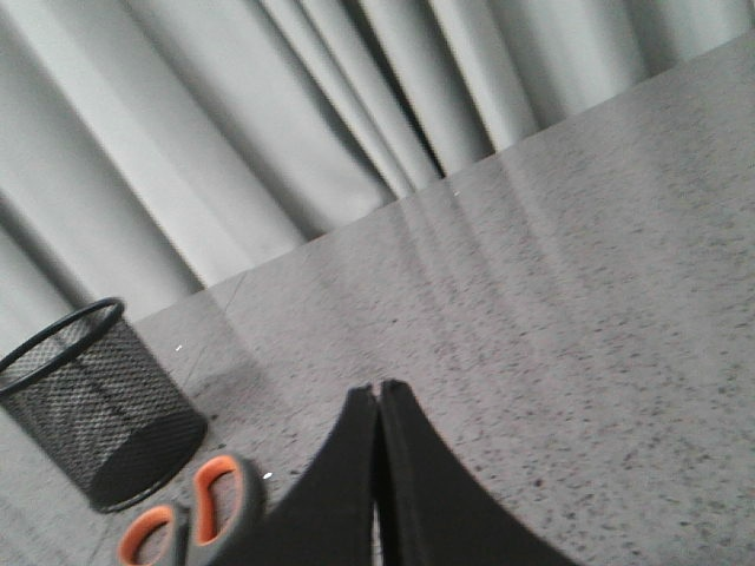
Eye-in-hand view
How far should I advance the hand so its fingertips are level with the scissors near column 201, row 543? (in inches) Answer in JSON.
Answer:
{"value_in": 4.1}
Is the target, the scissors near column 201, row 543, left or right of where the fingers are? Answer in JSON.
Answer:
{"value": "left"}
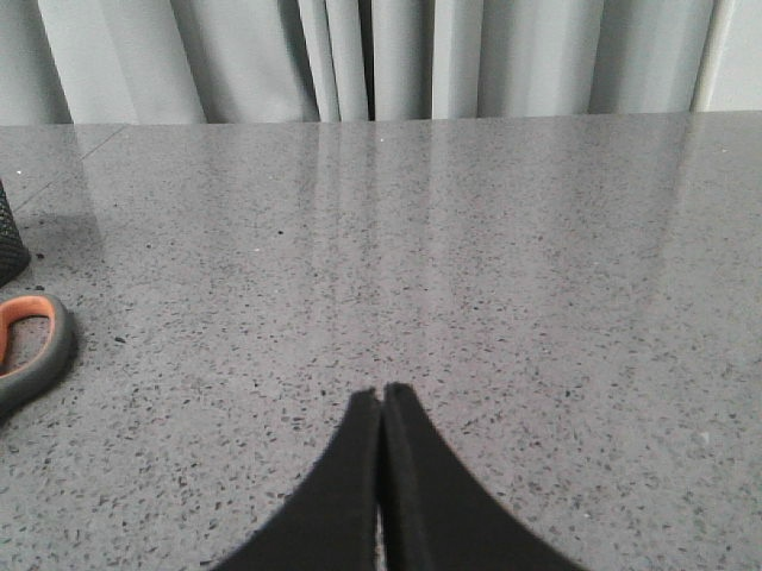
How far should I advance the hand so its fingertips are level with the scissors near column 32, row 377? (in inches) Answer in JSON.
Answer:
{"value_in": 4.0}
Is the target, the scissors near column 32, row 377, left or right of where the fingers are? Answer in JSON.
Answer:
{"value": "left"}
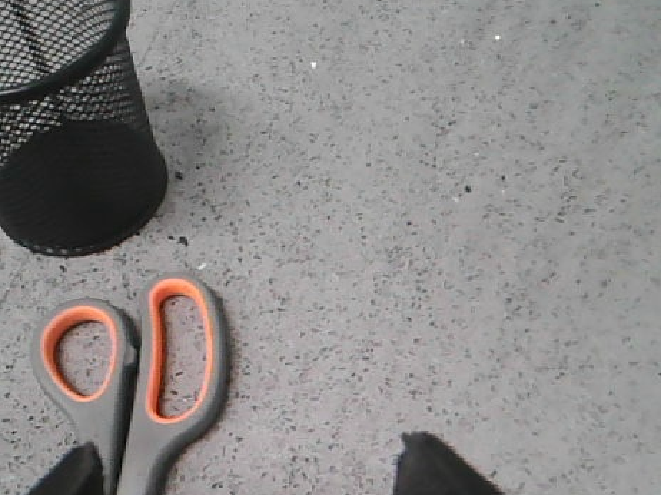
How far should I advance the hand so its fingertips are level with the scissors? (in inches) Answer in JSON.
Answer:
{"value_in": 4.9}
Is the target, the scissors, left or right of where the fingers are? Answer in JSON.
Answer:
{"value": "left"}
